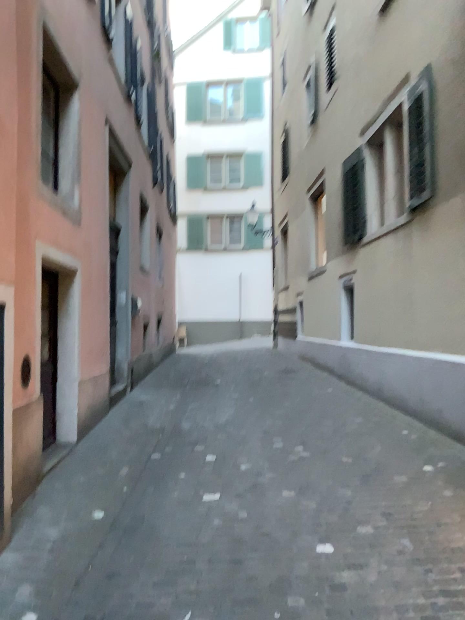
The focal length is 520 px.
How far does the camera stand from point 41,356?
4.22 metres

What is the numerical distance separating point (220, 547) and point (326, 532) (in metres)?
0.64

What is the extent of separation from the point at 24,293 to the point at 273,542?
209 centimetres

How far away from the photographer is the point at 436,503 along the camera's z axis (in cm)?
344

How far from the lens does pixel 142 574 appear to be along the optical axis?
2619mm

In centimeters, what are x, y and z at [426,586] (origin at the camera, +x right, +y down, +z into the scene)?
(94, 137, 249)

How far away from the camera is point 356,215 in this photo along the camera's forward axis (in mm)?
3281

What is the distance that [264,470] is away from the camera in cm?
414

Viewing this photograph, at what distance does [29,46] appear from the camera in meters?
3.28

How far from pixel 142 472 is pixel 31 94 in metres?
2.90

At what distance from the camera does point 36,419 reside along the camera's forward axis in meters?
3.85

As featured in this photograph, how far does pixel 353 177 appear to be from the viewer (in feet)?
10.6

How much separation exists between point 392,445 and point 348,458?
566 mm

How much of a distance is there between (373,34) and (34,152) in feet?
7.16

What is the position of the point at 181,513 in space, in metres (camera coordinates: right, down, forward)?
(-0.32, 1.37, 3.35)

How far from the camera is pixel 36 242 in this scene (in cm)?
359

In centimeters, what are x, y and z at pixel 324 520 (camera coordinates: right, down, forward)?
(58, 135, 319)

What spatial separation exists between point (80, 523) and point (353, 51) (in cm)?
328
